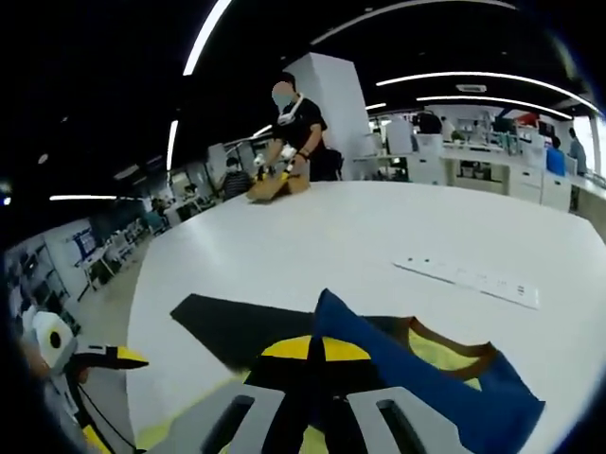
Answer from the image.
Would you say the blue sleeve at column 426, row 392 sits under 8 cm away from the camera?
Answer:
no
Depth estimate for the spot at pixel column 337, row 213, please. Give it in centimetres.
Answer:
roughly 66.8 cm
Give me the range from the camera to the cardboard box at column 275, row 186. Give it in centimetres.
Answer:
roughly 106.4 cm
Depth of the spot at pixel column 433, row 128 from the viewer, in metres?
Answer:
roughly 3.076 m
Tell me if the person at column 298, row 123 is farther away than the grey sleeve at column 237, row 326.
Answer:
yes
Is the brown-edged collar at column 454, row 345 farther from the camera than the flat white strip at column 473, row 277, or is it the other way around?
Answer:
the flat white strip
